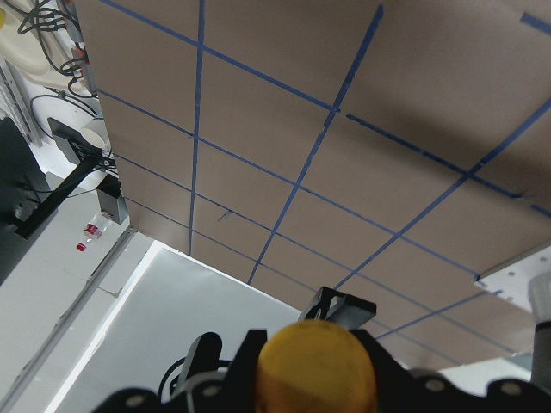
Prompt: what depth is the point at (x=467, y=166) at
[millimeters]
Response: About 625 millimetres.

Prompt: How far is the point at (x=283, y=212) from me, looking through this camera? [millimeters]
Response: About 960 millimetres.

Prompt: I'd like the distance from the camera to the point at (x=326, y=17). [millimeters]
Response: About 521 millimetres.

Prompt: From this vantage point, how far off is the point at (x=338, y=380)? [millimeters]
Response: About 120 millimetres.

Prompt: checking depth order, the point at (x=485, y=335) or the point at (x=277, y=298) nearer the camera?
Response: The point at (x=485, y=335).

Prompt: In this photo, does the point at (x=45, y=144) lie less than 2100 millimetres from the point the shot was taken from? Write 1 for yes and 0 for no.
Response: 1

